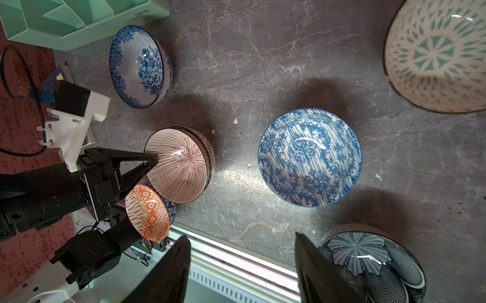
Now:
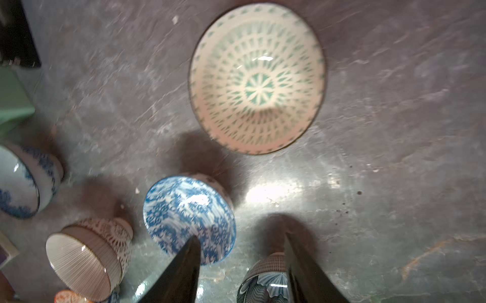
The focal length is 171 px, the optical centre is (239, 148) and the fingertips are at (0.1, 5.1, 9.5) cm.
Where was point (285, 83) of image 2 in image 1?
[472, 54]
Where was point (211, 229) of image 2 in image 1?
[305, 179]
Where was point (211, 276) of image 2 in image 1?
[271, 225]
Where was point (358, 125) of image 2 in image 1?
out of view
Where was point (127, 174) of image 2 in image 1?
[233, 101]
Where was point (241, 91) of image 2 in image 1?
[411, 50]
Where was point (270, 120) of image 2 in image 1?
[433, 89]
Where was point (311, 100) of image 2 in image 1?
out of view
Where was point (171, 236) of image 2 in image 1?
[270, 170]
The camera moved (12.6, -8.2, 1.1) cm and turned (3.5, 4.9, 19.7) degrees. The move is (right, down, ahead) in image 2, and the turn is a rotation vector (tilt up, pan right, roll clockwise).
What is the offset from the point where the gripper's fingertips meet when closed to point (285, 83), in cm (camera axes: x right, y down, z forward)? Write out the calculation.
In image 1: (472, 54)
Lens distortion: small
With the camera's turn undone = (472, 54) rotated by (-3.5, -4.9, -19.7) degrees = (391, 14)
Shift in x = 391 - 285 = 106 px
Pixels from centre = 391 - 239 = 152 px
Depth = (focal length * move right - pixels from centre * move ahead) / shift = (171 * 12.6 - 152 * 1.1) / 106 = (2154.6 - 167.2) / 106 = 1987.4 / 106 = 18.7 cm
Right of the camera: about 5.0 cm
Down from the camera: about -6.6 cm
From the fingertips = (right, down, depth) - fingertips = (5.0, -6.6, 18.7) - (0.1, 5.1, 9.5) = (4.9, -11.7, 9.2) cm
Between the fingers? no
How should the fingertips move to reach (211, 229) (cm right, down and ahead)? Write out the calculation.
In image 1: (305, 179)
Lens distortion: small
With the camera's turn undone = (305, 179) rotated by (-3.5, -4.9, -19.7) degrees = (298, 167)
Shift in x = 298 - 211 = 87 px
Pixels from centre = 298 - 239 = 59 px
Depth = (focal length * move right - pixels from centre * move ahead) / shift = (171 * 12.6 - 59 * 1.1) / 87 = (2154.6 - 64.9) / 87 = 2089.7 / 87 = 24.0 cm
Right of the camera: about -3.9 cm
Down from the camera: about 10.6 cm
From the fingertips = (right, down, depth) - fingertips = (-3.9, 10.6, 24.0) - (0.1, 5.1, 9.5) = (-4.0, 5.5, 14.5) cm
Between the fingers? no
